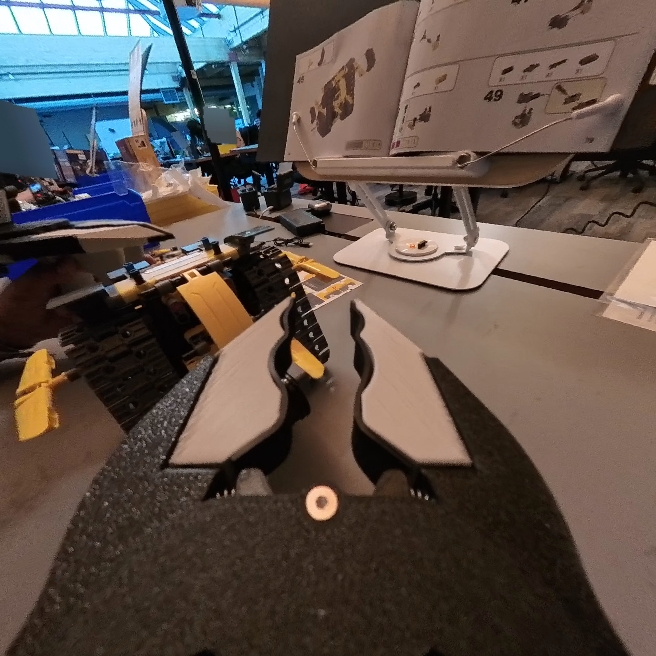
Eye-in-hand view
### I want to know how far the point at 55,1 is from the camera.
about 4322 mm

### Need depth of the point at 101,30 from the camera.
about 4651 mm

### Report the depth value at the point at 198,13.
about 4593 mm

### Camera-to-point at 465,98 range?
about 228 mm

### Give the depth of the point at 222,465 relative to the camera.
about 62 mm

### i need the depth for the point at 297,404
about 172 mm

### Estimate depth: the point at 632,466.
about 162 mm

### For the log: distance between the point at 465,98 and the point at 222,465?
about 310 mm

